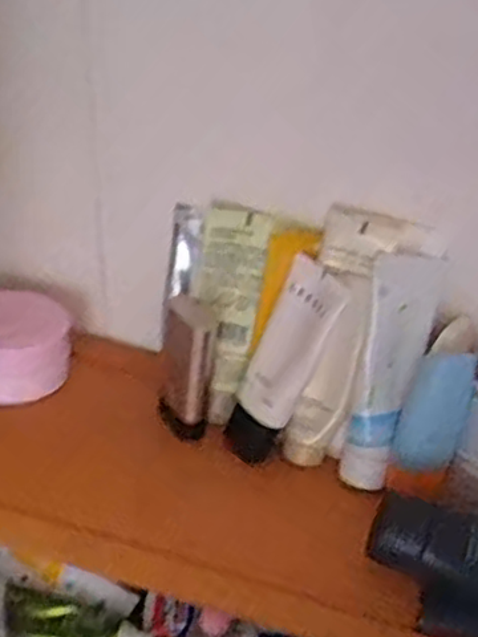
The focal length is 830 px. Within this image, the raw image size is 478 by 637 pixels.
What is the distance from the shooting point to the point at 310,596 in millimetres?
473

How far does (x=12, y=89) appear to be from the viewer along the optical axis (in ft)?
1.78

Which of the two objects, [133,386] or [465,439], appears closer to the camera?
[465,439]

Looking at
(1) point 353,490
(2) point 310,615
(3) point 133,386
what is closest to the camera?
(2) point 310,615

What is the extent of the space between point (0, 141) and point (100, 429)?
20.4 centimetres

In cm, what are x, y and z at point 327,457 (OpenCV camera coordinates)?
(5.8, 9.1, 53.6)

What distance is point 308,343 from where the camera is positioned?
19.88 inches

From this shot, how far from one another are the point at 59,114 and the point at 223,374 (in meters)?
0.20

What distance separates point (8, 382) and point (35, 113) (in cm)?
17.6

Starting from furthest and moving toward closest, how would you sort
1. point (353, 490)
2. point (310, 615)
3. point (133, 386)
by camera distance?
point (133, 386) > point (353, 490) > point (310, 615)

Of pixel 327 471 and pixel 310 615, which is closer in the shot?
pixel 310 615

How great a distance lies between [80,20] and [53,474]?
0.28 meters

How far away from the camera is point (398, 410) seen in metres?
0.51

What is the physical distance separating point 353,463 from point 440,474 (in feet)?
0.18

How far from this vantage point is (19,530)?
0.50 meters

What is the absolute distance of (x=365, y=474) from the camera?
0.52 meters

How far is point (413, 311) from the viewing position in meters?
0.50

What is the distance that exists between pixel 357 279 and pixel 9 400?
24.2cm

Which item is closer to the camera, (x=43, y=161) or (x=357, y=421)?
(x=357, y=421)

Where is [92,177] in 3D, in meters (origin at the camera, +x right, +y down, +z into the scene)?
(-0.097, -0.094, 0.564)

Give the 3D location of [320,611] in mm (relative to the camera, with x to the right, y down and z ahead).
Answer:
(47, 169, 468)

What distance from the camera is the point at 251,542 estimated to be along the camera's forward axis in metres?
0.49

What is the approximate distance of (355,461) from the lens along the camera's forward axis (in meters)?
0.52
